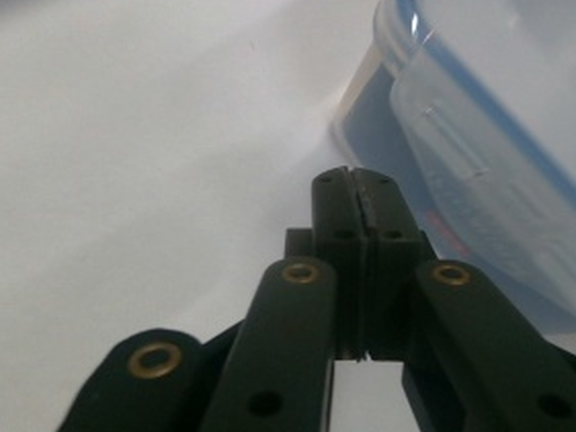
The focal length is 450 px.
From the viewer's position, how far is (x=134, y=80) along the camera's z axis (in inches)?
6.04

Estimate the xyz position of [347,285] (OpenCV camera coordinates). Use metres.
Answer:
(0.012, 0.014, 0.088)

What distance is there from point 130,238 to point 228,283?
0.032 meters

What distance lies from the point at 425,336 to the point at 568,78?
0.604 feet

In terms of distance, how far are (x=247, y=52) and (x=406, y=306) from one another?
0.389 feet

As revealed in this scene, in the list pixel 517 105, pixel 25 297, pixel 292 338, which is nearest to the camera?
pixel 292 338

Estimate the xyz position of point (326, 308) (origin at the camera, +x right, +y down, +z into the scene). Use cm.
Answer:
(0.6, 1.5, 7.0)

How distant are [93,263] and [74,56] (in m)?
0.070

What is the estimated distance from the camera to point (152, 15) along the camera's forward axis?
162 mm

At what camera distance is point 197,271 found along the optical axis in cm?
13.8

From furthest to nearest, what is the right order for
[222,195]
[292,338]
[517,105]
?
[517,105] > [222,195] > [292,338]

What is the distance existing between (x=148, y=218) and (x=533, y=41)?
0.611 feet

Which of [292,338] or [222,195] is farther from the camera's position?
[222,195]

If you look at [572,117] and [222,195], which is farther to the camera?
[572,117]

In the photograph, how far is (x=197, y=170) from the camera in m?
0.148

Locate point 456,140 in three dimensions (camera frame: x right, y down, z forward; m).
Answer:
(0.040, -0.018, 0.103)

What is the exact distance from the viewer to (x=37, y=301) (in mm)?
128

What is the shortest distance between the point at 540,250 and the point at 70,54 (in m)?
0.154

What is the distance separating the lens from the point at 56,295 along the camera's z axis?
0.423ft

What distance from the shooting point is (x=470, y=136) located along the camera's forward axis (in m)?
0.101

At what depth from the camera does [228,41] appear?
16.5cm

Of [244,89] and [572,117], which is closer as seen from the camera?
[244,89]

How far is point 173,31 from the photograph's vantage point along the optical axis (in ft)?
0.531
